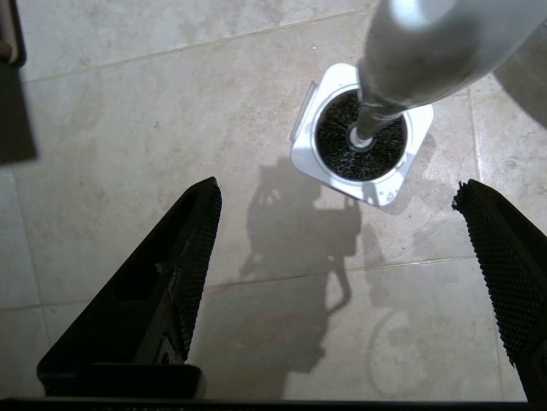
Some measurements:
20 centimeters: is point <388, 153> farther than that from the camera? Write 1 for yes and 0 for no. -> 1
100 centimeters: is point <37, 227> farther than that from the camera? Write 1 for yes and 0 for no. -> 0
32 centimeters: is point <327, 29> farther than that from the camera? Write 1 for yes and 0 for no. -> 1
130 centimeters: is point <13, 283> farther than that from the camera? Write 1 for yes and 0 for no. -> 0
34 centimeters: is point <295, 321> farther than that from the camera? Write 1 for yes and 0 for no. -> 1
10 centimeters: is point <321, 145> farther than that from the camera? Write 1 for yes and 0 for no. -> 1
